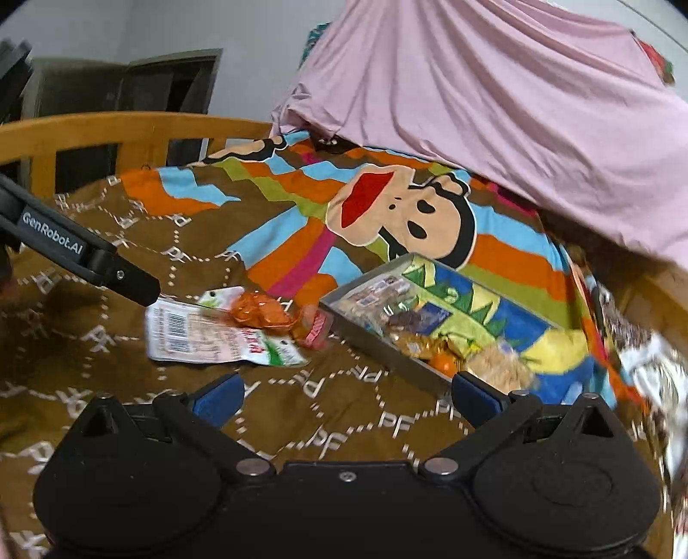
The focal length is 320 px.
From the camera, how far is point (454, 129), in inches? Its depth is about 29.8 in.
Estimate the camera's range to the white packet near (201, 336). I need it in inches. Roughly 11.4 in from the viewpoint.
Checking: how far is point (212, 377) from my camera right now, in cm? Approximately 24.6 cm.
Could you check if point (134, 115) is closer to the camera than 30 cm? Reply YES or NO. NO
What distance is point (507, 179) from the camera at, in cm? 69.3 cm or so.
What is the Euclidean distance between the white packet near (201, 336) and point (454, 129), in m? About 0.805 m.
